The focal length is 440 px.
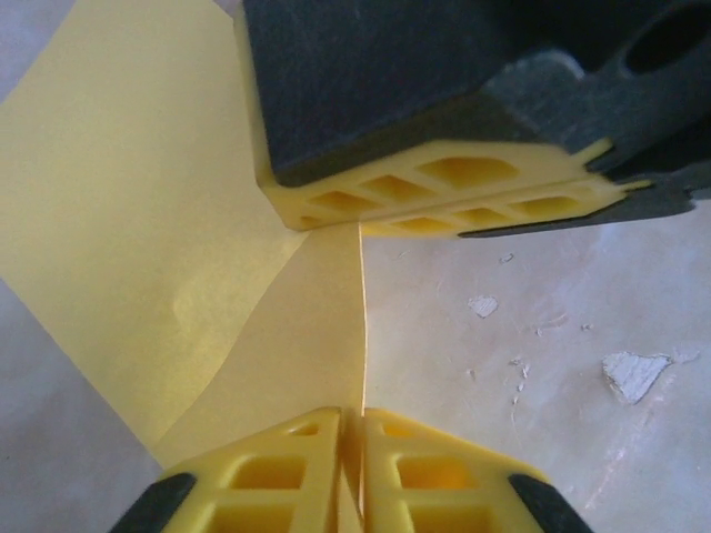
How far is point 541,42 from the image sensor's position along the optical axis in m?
0.034

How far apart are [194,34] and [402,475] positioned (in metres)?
0.167

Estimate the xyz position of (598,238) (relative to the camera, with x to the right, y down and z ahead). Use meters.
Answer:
(0.074, -0.010, 0.129)

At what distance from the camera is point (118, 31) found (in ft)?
0.549

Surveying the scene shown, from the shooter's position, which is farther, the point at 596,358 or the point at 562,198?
the point at 596,358

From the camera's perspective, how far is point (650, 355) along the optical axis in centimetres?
11.8

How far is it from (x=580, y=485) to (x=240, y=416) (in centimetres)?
9.2

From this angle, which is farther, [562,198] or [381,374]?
[381,374]

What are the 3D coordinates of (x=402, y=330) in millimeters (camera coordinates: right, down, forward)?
(16, 17, 127)

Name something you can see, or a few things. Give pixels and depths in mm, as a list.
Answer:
- paper [144,244]: 141 mm

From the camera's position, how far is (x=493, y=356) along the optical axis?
0.122 meters

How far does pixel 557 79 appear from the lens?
3.5 cm

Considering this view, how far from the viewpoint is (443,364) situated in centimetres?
12.3

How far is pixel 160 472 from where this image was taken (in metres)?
0.122

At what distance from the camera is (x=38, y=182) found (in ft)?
0.500

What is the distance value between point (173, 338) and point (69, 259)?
0.048m
